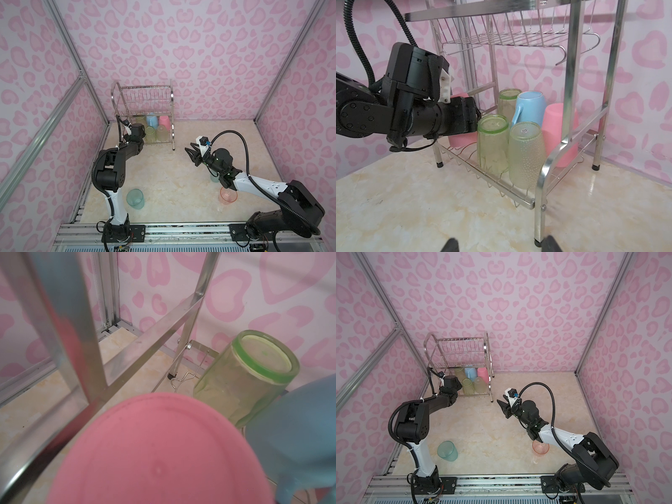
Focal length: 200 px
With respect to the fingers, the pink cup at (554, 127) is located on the right.
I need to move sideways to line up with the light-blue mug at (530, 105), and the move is 2.9 inches right.
